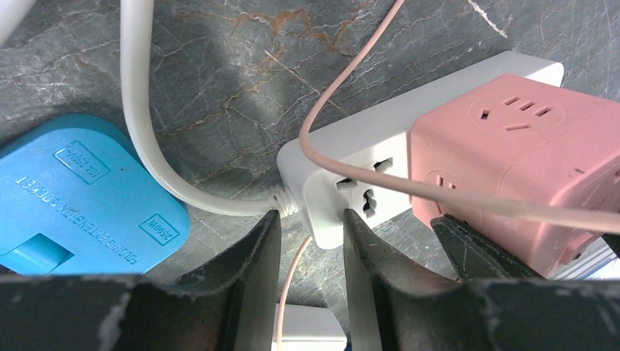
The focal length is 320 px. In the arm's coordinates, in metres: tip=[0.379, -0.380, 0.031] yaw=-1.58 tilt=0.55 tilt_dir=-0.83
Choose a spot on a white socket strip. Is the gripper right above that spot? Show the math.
White socket strip: pixel (327, 201)
Spot straight below the gripper: (310, 216)
Gap right in the image ≈ 0.006 m
Gap up in the image ≈ 0.011 m
Image right, in the arm's axes = (cos(yaw), sin(yaw)) = (cos(-1.58), sin(-1.58)) = (-0.009, -1.000)
Image up, in the arm's axes = (-sin(yaw), cos(yaw)) = (1.000, -0.009)
Move = gap right * image right + gap up * image up = 0.006 * (-0.009, -1.000) + 0.011 * (1.000, -0.009) = (0.011, -0.006) m
Target = tip + move = (0.379, -0.380) + (0.011, -0.006) = (0.390, -0.386) m
Distance to move = sqrt(0.011^2 + (-0.006)^2) = 0.013 m
Lined up (within 0.02 m)? 0.013 < 0.02, so yes
